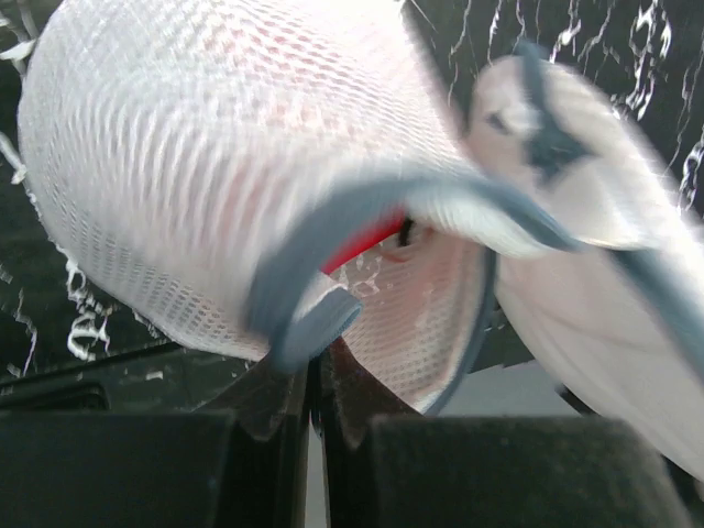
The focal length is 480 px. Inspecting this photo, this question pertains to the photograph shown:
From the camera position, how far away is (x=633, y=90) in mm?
446

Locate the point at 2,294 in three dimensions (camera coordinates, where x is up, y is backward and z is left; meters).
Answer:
(-0.019, -0.287, 0.223)

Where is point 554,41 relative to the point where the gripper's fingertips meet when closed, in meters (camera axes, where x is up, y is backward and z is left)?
(0.196, -0.237, -0.172)

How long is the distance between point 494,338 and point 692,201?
0.28 m

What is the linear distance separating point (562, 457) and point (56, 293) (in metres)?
0.34

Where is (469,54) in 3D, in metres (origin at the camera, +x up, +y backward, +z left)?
(0.155, -0.358, -0.086)

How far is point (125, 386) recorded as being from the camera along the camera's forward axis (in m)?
0.35

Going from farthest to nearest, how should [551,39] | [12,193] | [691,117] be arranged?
1. [691,117]
2. [551,39]
3. [12,193]

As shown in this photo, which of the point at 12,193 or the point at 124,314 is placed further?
the point at 124,314

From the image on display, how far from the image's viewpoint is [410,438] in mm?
33

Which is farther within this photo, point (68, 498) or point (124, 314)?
point (124, 314)

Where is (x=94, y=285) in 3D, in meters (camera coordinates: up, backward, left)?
(-0.014, -0.309, 0.174)

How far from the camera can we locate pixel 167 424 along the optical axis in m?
0.03

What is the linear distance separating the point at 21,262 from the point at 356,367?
27.9cm

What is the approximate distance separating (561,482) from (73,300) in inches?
13.46

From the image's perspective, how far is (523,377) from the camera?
1.867 ft

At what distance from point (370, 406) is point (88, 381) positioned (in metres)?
0.33

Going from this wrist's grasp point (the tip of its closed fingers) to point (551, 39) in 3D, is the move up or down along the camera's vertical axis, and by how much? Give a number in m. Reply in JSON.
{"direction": "up", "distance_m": 0.196}

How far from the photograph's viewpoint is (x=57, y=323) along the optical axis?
0.31 meters

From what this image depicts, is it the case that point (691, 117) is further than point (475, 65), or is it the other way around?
point (691, 117)

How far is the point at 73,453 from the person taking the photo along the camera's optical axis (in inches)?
1.20

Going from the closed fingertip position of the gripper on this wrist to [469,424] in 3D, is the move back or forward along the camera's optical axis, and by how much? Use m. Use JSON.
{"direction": "back", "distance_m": 0.115}

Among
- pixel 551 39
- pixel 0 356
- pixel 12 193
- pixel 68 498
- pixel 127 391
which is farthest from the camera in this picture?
pixel 551 39

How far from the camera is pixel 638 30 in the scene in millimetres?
418

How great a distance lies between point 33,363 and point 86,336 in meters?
0.04

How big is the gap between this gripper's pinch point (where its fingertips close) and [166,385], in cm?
27.0

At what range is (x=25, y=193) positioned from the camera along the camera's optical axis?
269 mm
